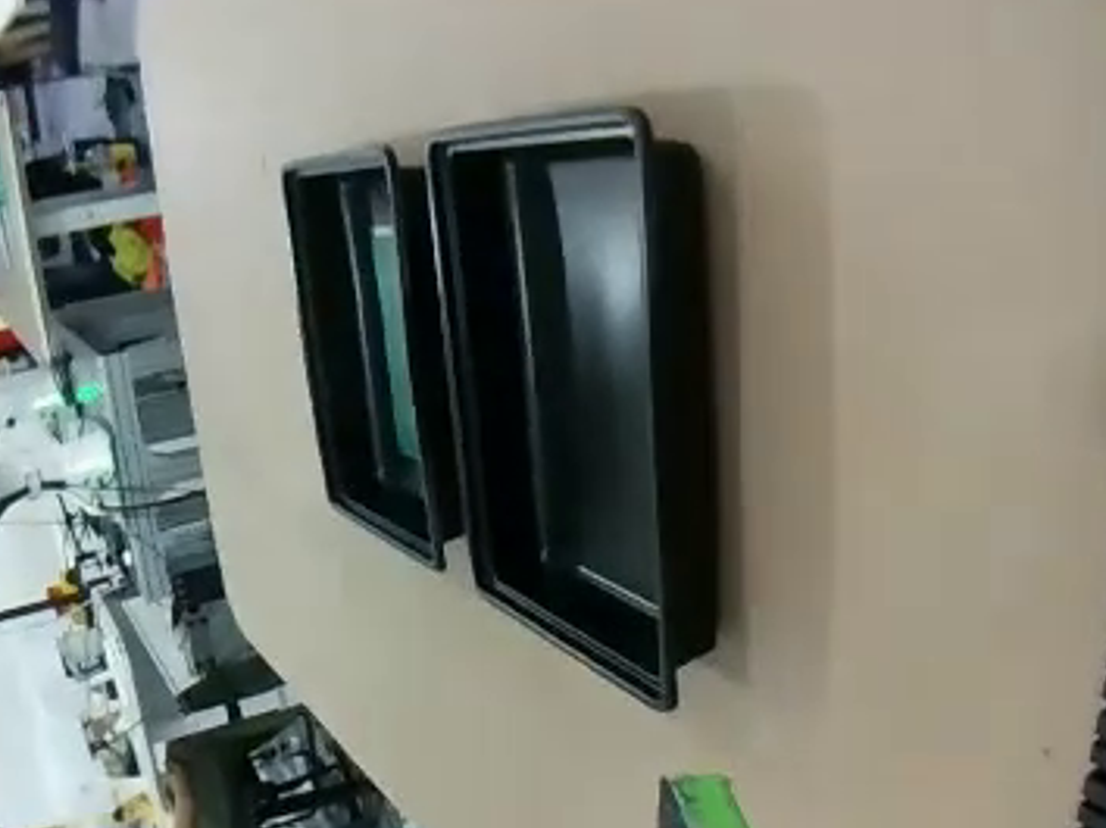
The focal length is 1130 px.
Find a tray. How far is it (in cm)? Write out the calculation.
Pixel: (573, 254)
Endpoints: (560, 116), (616, 682)
Size in pixels = sqrt((616 - 560)^2 + (682 - 116)^2) = 569 px
Actual size: about 19.3 cm
Depth = focal length * actual size / size in pixels = 1130 * 19.3 / 569 = 38.3 cm
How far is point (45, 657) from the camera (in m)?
2.71
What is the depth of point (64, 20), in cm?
417.3
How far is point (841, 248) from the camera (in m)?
0.28
